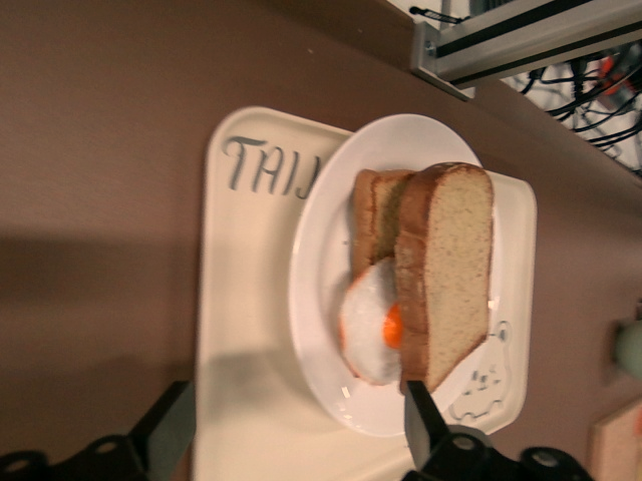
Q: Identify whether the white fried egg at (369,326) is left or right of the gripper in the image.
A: right
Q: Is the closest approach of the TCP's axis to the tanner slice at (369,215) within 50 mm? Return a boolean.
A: false
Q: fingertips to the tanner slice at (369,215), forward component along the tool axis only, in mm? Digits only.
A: 86
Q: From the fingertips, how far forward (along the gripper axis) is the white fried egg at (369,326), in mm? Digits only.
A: 86
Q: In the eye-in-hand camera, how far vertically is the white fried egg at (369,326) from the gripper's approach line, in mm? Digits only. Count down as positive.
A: -2
